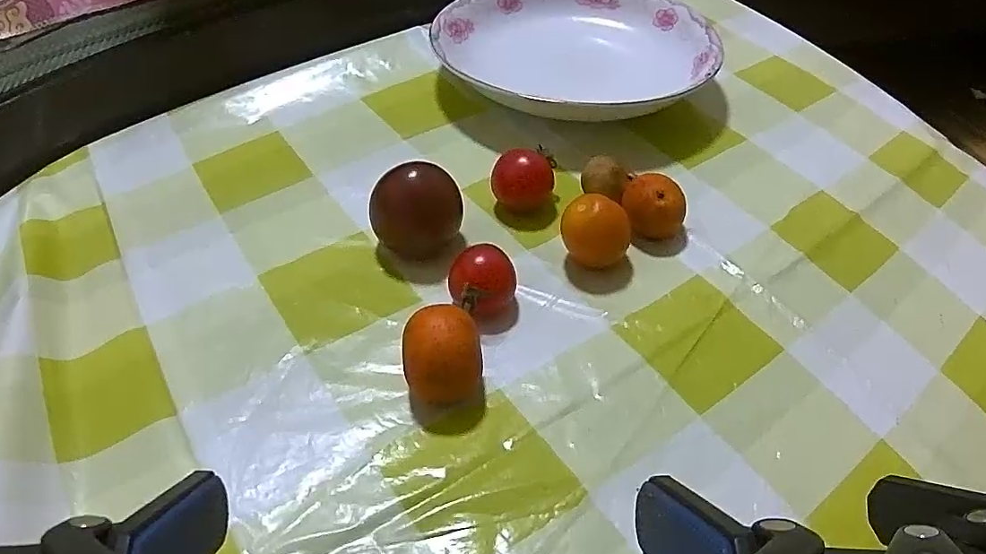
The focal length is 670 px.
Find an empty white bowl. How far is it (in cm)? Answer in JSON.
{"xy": [575, 45], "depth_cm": 42.4}
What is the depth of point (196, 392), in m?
0.260
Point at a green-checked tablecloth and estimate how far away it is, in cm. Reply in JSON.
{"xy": [89, 384], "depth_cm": 26.3}
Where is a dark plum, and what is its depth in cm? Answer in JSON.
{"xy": [415, 208], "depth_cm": 28.8}
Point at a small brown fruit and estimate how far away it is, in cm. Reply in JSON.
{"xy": [604, 174], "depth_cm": 31.2}
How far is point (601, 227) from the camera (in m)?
0.280
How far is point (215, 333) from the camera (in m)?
0.282
